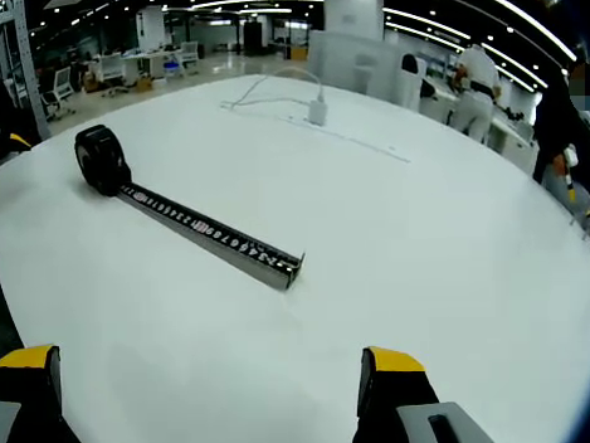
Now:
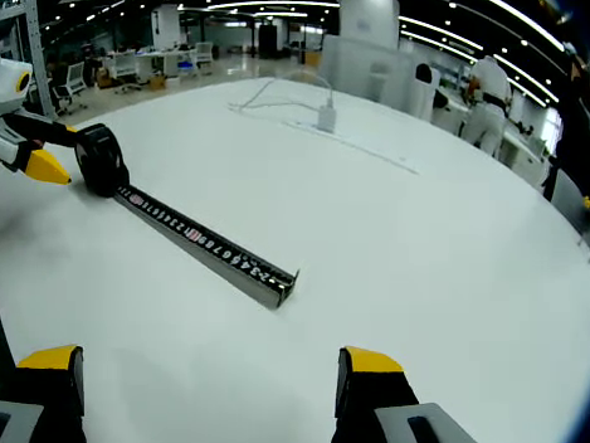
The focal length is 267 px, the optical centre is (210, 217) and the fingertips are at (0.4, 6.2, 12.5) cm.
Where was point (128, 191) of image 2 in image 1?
[132, 190]
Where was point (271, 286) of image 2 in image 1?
[279, 269]
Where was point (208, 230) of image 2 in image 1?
[214, 222]
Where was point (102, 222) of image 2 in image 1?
[107, 219]
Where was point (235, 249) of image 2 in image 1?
[242, 238]
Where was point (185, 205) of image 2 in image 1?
[188, 199]
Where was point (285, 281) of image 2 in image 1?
[292, 264]
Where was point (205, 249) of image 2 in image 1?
[213, 239]
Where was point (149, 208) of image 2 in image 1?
[153, 204]
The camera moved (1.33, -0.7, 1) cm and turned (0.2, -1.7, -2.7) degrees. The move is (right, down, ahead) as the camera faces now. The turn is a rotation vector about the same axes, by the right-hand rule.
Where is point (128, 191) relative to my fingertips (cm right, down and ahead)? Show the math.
Same point in image 1: (132, 190)
Lens distortion: small
Without the rotation = (132, 190) rotated by (-0.2, 1.7, 2.7) degrees = (142, 188)
Shift in x = 142 − 128 = 14 px
Pixels from centre = 142 − 210 = -68 px
Depth = (focal length × move right − pixels from centre × move ahead) / shift = (267 × 1.33 − (-68) × 1) / 14 = (355.11 − (-68)) / 14 = 423.11 / 14 = 30.2 cm
Right of the camera ≈ -9.6 cm
Down from the camera ≈ -3.1 cm
From the fingertips = (right, down, depth) − fingertips = (-9.6, -3.1, 30.2) − (0.4, 6.2, 12.5) = (-10.0, -9.3, 17.7) cm
Between the fingers? no
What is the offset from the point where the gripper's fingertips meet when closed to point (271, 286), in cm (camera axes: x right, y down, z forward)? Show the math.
Same point in image 1: (279, 269)
Lens distortion: small
Without the rotation = (279, 269) rotated by (-0.2, 1.7, 2.7) degrees = (285, 274)
Shift in x = 285 − 271 = 14 px
Pixels from centre = 285 − 210 = 75 px
Depth = (focal length × move right − pixels from centre × move ahead) / shift = (267 × 1.33 − 75 × 1) / 14 = (355.11 − 75) / 14 = 280.11 / 14 = 20.0 cm
Right of the camera ≈ 4.7 cm
Down from the camera ≈ 5.3 cm
From the fingertips = (right, down, depth) − fingertips = (4.7, 5.3, 20.0) − (0.4, 6.2, 12.5) = (4.3, -0.9, 7.5) cm
Between the fingers? no
